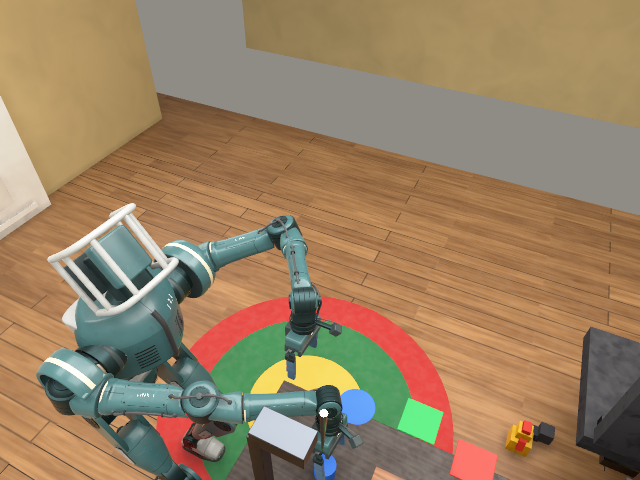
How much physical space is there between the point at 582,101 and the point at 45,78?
4.45 m

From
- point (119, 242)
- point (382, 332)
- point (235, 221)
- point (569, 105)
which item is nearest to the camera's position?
point (119, 242)

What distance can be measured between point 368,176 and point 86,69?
221.7 cm

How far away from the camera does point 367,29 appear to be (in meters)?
4.85

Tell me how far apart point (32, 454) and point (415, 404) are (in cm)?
176.0

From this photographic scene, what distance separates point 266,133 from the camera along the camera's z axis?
13.682 ft

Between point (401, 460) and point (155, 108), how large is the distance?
12.431 ft

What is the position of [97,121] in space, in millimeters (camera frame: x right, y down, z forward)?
(-1721, -917, 3676)

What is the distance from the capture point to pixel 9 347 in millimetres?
2515

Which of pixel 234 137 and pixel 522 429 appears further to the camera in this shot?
pixel 234 137

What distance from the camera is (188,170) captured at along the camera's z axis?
3.74 metres

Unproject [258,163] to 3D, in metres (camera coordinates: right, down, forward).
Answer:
(-0.495, -0.616, 3.824)

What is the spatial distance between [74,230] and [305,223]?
155.7 cm

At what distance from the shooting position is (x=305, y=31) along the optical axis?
203.10 inches

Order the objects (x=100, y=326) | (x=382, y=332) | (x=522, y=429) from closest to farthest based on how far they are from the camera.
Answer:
1. (x=100, y=326)
2. (x=522, y=429)
3. (x=382, y=332)

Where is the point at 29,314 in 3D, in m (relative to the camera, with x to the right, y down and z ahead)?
(-1.636, 0.420, 2.677)

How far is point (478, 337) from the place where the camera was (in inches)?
102.62

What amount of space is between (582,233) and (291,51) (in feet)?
12.00

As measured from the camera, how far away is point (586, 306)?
9.120 ft

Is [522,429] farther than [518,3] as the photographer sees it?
No

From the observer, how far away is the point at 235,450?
2.12 metres

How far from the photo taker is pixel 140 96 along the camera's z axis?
4007 mm
